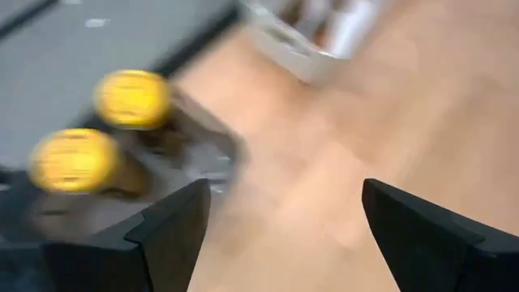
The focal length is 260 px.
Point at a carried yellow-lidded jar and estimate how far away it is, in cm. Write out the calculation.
Position in the image: (79, 165)
Endpoints: (89, 193), (92, 129)
Size in the image = √((92 − 89)² + (193 − 129)²) = 64 px
True size ≈ 4.7 cm
Distance from the camera = focal length × true size ÷ size in the image = 260 × 4.7 ÷ 64 = 19.1 cm
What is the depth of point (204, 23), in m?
0.36
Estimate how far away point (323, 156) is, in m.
0.33
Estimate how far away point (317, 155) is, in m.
0.33
